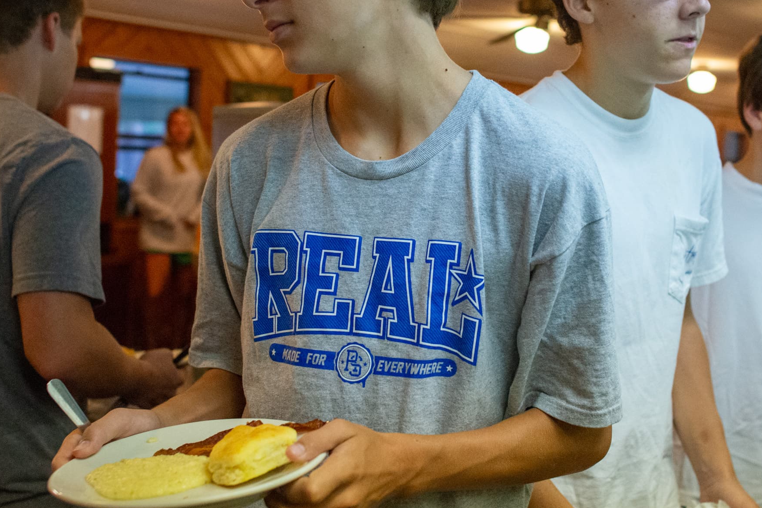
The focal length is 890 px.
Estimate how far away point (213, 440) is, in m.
0.966
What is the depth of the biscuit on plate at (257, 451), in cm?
85.7
